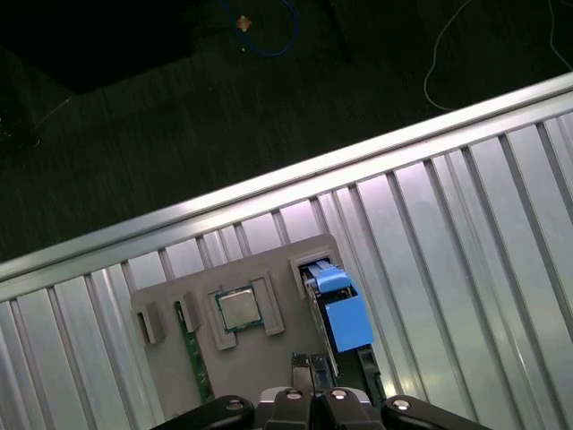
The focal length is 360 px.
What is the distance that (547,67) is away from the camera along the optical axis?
1186mm

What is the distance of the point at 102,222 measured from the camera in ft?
3.840

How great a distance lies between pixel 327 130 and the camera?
46.13 inches

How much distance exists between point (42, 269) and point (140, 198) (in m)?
0.858

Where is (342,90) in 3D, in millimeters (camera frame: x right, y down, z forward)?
(187, -431, 1180)

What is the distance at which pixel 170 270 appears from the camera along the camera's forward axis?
35.1cm

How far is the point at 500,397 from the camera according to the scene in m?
0.339

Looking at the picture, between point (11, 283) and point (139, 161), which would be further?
point (139, 161)

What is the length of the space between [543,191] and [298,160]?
2.837 ft

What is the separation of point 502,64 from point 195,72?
1040 millimetres

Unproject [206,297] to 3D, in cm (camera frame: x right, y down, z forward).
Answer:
(-7.5, 7.3, 33.0)

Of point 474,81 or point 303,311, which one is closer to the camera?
point 303,311

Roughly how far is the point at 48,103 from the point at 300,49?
2.861 ft

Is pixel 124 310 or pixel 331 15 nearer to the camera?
pixel 124 310

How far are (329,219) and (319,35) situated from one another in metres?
1.051

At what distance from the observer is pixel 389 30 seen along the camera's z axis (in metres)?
1.194

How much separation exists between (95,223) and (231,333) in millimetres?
1029

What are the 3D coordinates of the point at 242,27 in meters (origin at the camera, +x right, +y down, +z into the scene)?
(-0.151, -0.651, 1.195)

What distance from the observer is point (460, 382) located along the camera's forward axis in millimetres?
342

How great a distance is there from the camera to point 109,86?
3.894ft

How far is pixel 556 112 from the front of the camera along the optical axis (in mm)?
349
